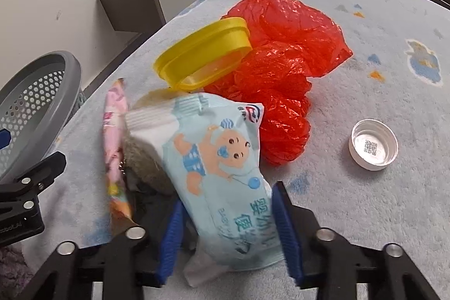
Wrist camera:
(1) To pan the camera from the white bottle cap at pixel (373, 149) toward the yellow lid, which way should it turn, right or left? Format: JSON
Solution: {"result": "left"}
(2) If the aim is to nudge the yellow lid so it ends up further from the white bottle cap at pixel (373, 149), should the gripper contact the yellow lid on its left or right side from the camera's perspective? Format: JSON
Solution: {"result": "right"}
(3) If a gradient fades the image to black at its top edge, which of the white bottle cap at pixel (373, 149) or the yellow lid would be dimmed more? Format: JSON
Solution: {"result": "the yellow lid"}
